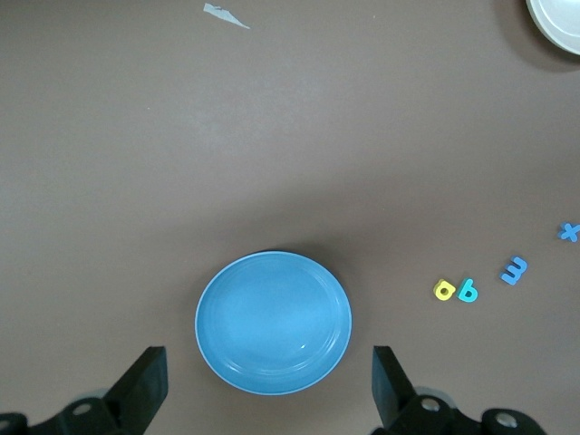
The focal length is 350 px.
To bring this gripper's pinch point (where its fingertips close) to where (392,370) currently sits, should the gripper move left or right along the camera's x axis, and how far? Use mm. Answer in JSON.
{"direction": "right", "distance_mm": 46}

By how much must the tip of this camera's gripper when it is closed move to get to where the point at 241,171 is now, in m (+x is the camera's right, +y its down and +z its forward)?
(-0.052, -0.123, 0.264)

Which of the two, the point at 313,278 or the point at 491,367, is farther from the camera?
the point at 491,367

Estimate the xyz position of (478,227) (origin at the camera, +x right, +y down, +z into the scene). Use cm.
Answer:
(24.7, 0.7, 46.4)

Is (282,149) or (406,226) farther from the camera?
(406,226)

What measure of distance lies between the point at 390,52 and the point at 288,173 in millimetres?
187

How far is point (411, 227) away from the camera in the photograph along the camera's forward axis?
0.458 meters

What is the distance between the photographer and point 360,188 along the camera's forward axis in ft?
1.453

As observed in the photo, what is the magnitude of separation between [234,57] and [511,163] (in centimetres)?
37.2

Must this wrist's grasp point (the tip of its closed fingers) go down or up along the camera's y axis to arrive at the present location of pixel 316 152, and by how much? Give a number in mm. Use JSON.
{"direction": "up", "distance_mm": 146}

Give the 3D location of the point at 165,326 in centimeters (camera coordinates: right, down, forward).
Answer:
(-16.7, 13.8, 45.9)

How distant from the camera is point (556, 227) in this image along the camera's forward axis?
1.548 feet

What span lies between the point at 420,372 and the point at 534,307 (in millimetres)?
186

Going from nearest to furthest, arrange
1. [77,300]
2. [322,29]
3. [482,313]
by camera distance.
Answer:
[322,29], [77,300], [482,313]

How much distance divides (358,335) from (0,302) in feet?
1.516

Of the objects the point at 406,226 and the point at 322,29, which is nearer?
the point at 322,29

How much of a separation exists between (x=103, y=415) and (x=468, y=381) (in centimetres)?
54.3

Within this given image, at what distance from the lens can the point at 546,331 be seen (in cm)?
50.1

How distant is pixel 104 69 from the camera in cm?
39.5

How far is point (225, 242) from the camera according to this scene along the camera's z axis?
44.4cm

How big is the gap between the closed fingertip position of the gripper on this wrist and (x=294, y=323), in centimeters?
31.0

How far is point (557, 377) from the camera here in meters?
0.518

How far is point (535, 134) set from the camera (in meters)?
0.446

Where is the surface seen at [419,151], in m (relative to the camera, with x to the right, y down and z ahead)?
(0.158, -0.087, 0.439)

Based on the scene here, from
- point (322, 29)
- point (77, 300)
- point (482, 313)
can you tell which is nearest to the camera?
point (322, 29)

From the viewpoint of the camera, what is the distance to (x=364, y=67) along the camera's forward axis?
16.37 inches

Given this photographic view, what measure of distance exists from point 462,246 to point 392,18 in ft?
0.981
